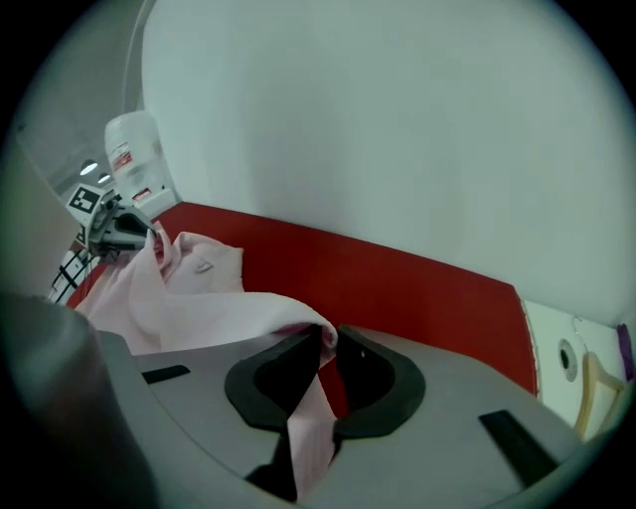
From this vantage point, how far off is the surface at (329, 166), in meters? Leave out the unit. 0.193
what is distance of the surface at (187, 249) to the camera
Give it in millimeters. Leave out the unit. 220
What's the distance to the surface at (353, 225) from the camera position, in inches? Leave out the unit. 9.1
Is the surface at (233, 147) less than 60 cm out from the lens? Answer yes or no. Yes.
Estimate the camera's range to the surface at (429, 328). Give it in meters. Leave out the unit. 0.117
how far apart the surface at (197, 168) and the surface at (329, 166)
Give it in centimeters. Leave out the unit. 46.8
